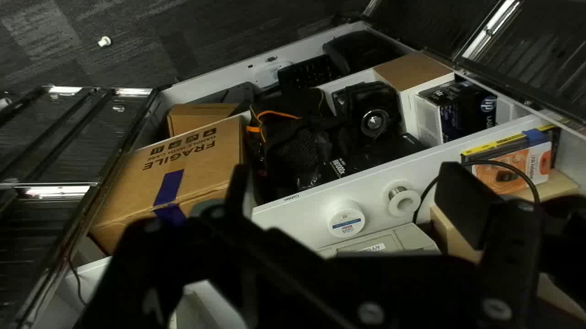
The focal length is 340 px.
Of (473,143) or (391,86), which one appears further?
(391,86)

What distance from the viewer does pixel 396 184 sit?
0.627 meters

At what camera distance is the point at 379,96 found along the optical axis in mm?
900

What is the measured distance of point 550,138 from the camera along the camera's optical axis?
0.577 meters

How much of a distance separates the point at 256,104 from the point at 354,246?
0.533 meters

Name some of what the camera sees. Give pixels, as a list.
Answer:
- floor (146,50)

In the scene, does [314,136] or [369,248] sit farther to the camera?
[314,136]

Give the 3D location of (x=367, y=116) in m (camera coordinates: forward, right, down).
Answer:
(0.901, 0.196, -0.132)

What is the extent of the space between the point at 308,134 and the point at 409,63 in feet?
1.379

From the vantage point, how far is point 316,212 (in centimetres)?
62.6

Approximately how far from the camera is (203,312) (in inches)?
26.98

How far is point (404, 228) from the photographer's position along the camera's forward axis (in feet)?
2.092

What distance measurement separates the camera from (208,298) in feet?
2.234

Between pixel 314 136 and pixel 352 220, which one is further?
pixel 314 136

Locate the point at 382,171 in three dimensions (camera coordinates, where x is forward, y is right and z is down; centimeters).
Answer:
(61.3, 16.1, 1.0)

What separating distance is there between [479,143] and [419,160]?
116 mm

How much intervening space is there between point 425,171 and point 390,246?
0.505 ft

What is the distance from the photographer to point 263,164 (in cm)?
84.0
